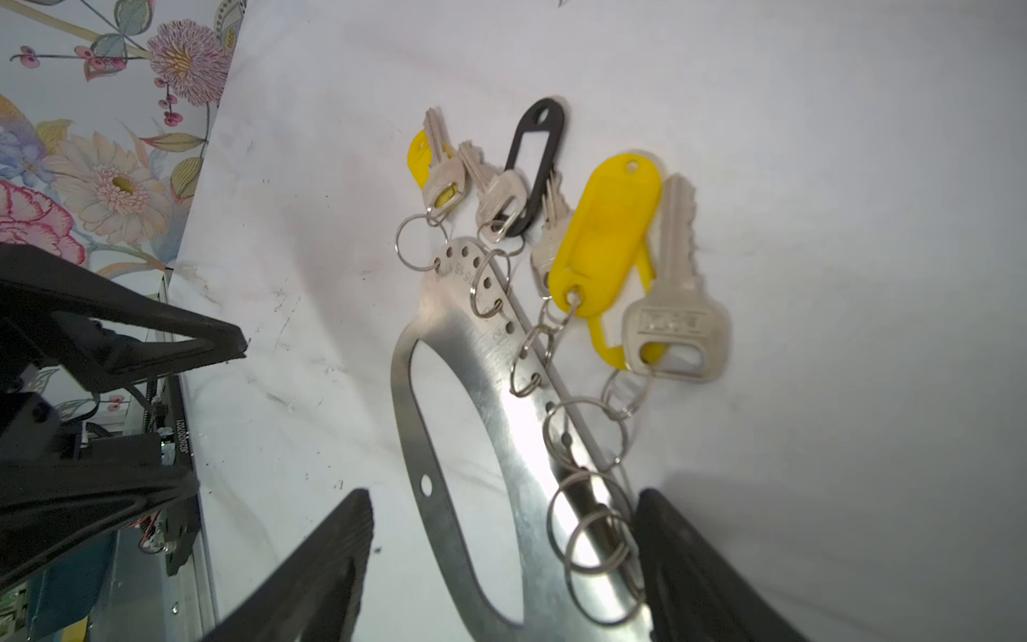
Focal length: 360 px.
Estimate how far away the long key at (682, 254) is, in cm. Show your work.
Real size ≈ 5.1 cm
Endpoints: (670, 378), (689, 183)
Size in pixels = sqrt((689 - 670)^2 + (378 - 183)^2) = 196 px
Distance from the camera = focal length * real size / size in pixels = 360 * 5.1 / 196 = 9.4 cm
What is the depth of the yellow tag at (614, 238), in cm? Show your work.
Real size ≈ 2.3 cm
Endpoints: (572, 220), (639, 249)
Size in pixels = sqrt((639 - 572)^2 + (249 - 220)^2) = 73 px
Distance from the camera = focal length * real size / size in pixels = 360 * 2.3 / 73 = 11.3 cm
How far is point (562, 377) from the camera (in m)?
0.119
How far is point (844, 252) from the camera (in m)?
0.080
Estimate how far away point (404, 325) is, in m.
0.173
